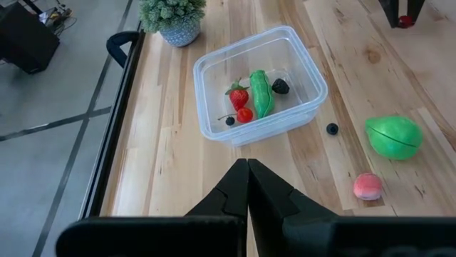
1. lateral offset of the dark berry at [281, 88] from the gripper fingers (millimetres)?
69 millimetres to the right
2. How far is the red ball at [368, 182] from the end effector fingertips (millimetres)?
202 millimetres
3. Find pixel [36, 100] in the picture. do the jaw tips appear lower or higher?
lower
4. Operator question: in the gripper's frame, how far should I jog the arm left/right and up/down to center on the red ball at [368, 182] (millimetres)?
140 millimetres to the right; 83 millimetres down
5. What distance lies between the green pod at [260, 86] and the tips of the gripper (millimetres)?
267 millimetres
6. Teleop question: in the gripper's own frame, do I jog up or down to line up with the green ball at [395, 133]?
down
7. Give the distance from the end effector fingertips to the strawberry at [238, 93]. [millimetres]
272 millimetres
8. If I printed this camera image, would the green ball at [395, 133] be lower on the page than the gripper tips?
no
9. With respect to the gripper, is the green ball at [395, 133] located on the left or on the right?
right
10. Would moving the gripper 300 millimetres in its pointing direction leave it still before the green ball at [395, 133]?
no
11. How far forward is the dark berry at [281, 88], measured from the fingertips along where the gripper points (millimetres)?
264 millimetres
